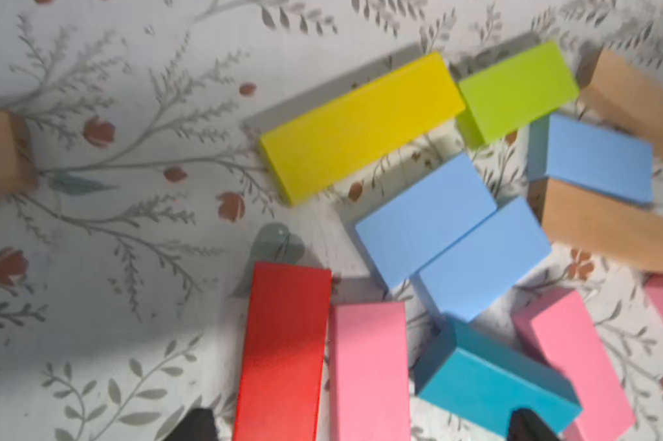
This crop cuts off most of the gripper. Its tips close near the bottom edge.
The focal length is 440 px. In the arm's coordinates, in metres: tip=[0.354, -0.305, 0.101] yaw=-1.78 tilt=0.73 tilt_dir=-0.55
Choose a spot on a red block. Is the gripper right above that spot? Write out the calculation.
Red block: pixel (283, 354)
Where the gripper would land: (305, 369)
Gap right in the image ≈ -0.009 m
Gap up in the image ≈ 0.006 m
Image right, in the arm's axes = (cos(yaw), sin(yaw)) = (cos(-1.78), sin(-1.78)) = (-0.208, -0.978)
Image up, in the arm's axes = (-sin(yaw), cos(yaw)) = (0.978, -0.208)
Move = gap right · image right + gap up · image up = -0.009 · (-0.208, -0.978) + 0.006 · (0.978, -0.208) = (0.008, 0.008) m
Target = tip + move = (0.354, -0.305) + (0.008, 0.008) = (0.362, -0.297) m
Distance to move = √(0.008² + 0.008²) = 0.011 m
Lined up (within 0.02 m)? 0.011 < 0.02, so yes
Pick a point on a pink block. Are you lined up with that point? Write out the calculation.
Pink block: pixel (370, 389)
Where the gripper would land: (305, 369)
Gap right in the image ≈ 0.025 m
Gap up in the image ≈ -0.008 m
Image right, in the arm's axes = (cos(yaw), sin(yaw)) = (cos(-1.78), sin(-1.78)) = (-0.208, -0.978)
Image up, in the arm's axes = (-sin(yaw), cos(yaw)) = (0.978, -0.208)
Move = gap right · image right + gap up · image up = 0.025 · (-0.208, -0.978) + (-0.008) · (0.978, -0.208) = (-0.013, -0.023) m
Target = tip + move = (0.354, -0.305) + (-0.013, -0.023) = (0.341, -0.328) m
Distance to move = √((-0.013)² + (-0.023)²) = 0.026 m
Lined up (within 0.02 m)? 0.026 ≥ 0.02, so no
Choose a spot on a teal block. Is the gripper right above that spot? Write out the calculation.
Teal block: pixel (492, 379)
Where the gripper would land: (305, 369)
Gap right in the image ≈ 0.069 m
Gap up in the image ≈ -0.005 m
Image right, in the arm's axes = (cos(yaw), sin(yaw)) = (cos(-1.78), sin(-1.78)) = (-0.208, -0.978)
Image up, in the arm's axes = (-sin(yaw), cos(yaw)) = (0.978, -0.208)
Move = gap right · image right + gap up · image up = 0.069 · (-0.208, -0.978) + (-0.005) · (0.978, -0.208) = (-0.019, -0.066) m
Target = tip + move = (0.354, -0.305) + (-0.019, -0.066) = (0.335, -0.371) m
Distance to move = √((-0.019)² + (-0.066)²) = 0.069 m
Lined up (within 0.02 m)? 0.069 ≥ 0.02, so no
